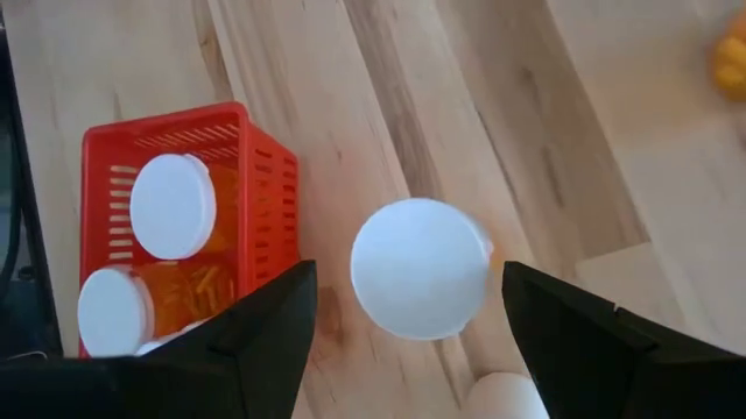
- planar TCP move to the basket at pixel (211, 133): 0.092m to the left, 0.027m up
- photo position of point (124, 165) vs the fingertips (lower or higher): higher
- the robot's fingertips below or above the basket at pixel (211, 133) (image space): below
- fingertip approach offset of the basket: 0.088m
